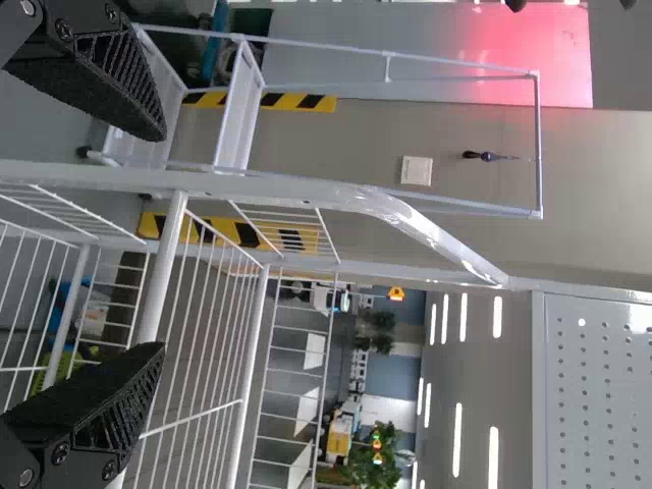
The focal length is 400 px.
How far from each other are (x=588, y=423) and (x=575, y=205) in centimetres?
129.4

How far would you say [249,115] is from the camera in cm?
162.9

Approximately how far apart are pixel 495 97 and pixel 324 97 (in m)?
0.73

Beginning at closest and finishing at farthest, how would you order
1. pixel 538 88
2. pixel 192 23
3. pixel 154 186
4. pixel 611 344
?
pixel 154 186
pixel 611 344
pixel 538 88
pixel 192 23

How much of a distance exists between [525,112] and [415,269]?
145.3 cm

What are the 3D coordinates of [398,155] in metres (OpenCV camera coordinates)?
(0.306, -0.354, 1.664)

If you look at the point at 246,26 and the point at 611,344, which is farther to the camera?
the point at 246,26

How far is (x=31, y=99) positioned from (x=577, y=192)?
6.200 ft

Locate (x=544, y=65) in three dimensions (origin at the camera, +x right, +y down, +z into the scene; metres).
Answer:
(0.953, -0.761, 1.722)

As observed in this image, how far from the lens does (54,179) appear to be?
1.045 ft

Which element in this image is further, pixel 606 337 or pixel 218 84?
pixel 218 84

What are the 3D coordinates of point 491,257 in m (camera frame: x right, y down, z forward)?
(0.623, 0.063, 1.496)

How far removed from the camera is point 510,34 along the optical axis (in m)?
1.79

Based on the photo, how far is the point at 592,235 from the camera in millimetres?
1471

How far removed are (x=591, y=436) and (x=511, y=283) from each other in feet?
0.61

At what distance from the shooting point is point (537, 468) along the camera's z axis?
441mm

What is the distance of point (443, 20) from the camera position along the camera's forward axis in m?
1.85

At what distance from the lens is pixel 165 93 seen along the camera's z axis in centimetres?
171.4

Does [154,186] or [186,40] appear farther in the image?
[186,40]

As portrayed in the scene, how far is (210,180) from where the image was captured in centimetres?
29.9

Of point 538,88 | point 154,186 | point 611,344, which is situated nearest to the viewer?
point 154,186

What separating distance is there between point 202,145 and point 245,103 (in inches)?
13.32

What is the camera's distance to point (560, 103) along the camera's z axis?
1659 millimetres
